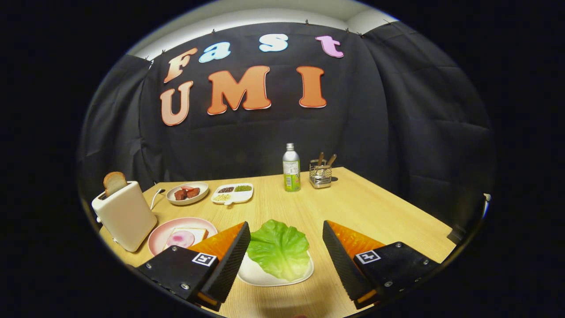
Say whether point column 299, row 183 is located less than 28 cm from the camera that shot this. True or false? False.
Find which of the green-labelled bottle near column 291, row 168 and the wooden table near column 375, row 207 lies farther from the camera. green-labelled bottle
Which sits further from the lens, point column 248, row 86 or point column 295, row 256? point column 248, row 86
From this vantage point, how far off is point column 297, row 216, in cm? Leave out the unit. 38.5
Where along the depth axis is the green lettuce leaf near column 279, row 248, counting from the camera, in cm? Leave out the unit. 21.9
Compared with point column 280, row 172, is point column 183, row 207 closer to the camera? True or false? True.
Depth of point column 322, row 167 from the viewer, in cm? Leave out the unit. 53.6
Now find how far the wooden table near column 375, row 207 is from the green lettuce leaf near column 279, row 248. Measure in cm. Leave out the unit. 32.4
